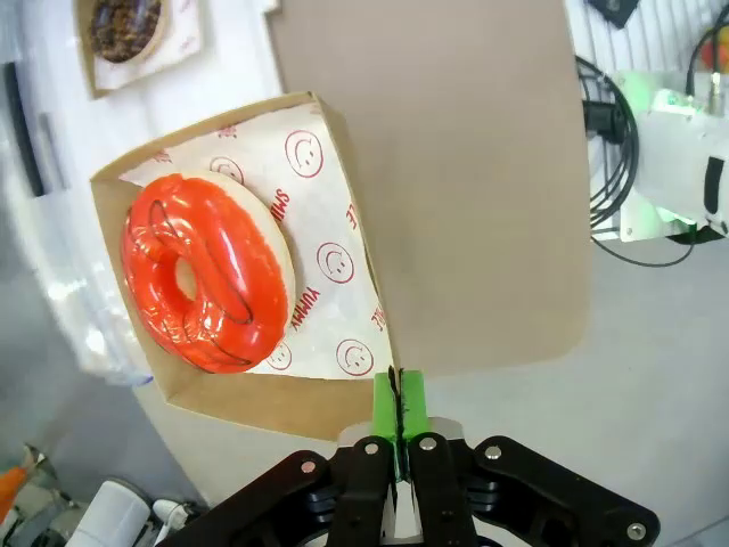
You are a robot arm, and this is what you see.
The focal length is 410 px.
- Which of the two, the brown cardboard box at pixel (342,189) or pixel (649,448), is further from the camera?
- Pixel (649,448).
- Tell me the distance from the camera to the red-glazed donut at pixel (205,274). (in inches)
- Roughly 6.0 in.
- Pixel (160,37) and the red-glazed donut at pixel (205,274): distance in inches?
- Roughly 11.9 in.
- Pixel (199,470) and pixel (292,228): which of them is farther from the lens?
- Pixel (199,470).
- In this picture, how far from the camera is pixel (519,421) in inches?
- Roughly 57.8 in.
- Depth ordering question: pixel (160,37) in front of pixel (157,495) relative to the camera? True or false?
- True.
